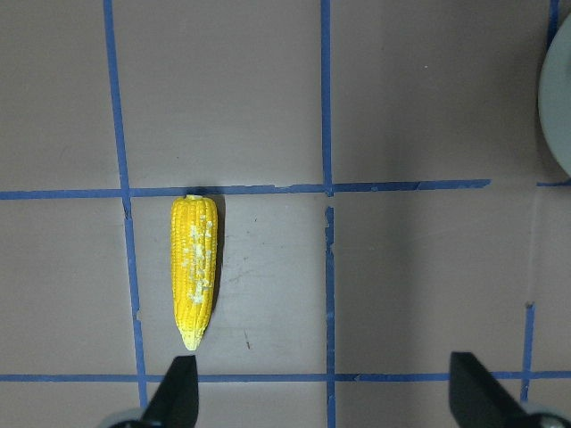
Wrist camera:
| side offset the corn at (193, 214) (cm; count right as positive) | -11.8 |
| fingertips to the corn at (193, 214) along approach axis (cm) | 29.5 |
